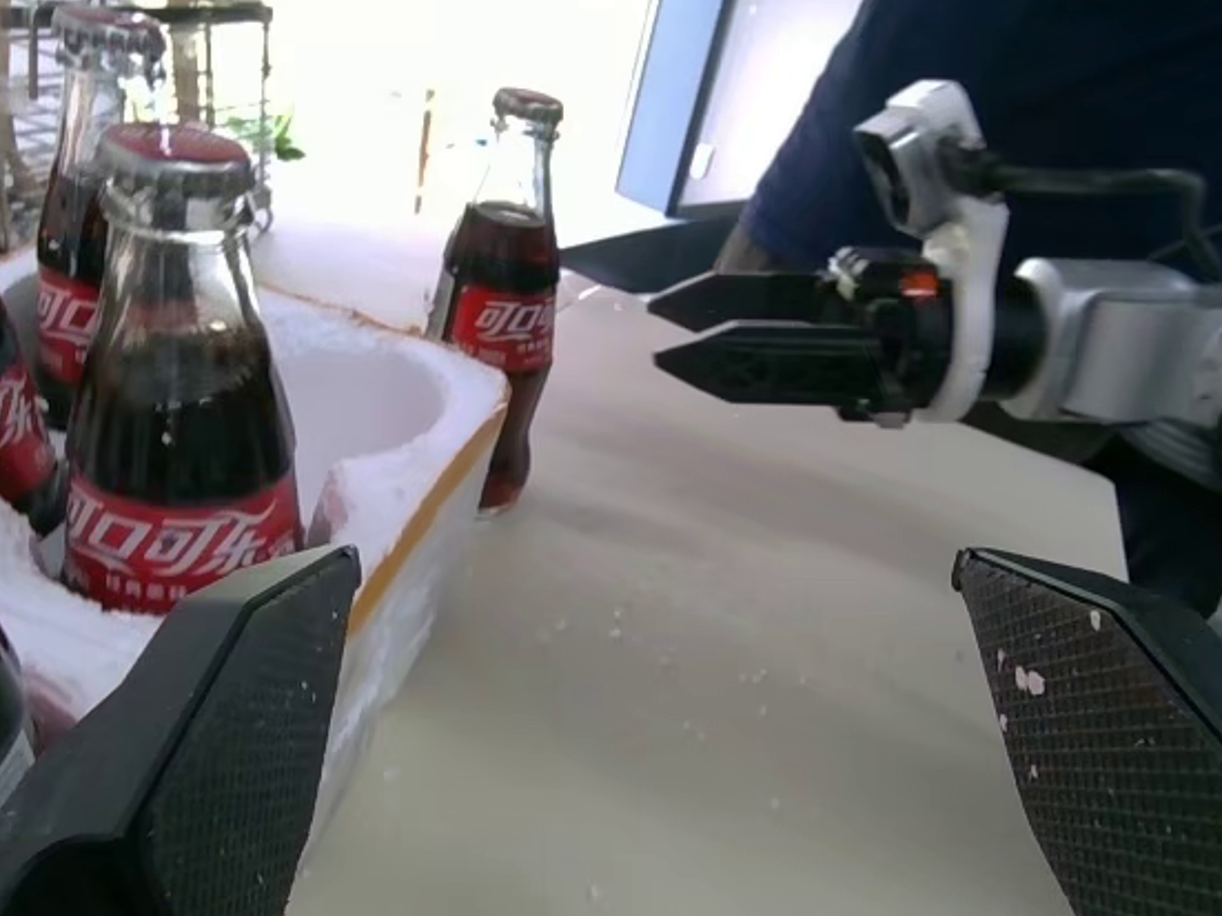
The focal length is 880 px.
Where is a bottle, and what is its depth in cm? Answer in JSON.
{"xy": [182, 418], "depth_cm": 18.8}
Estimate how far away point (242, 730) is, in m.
0.070
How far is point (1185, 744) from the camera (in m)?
0.065
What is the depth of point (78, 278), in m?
0.268
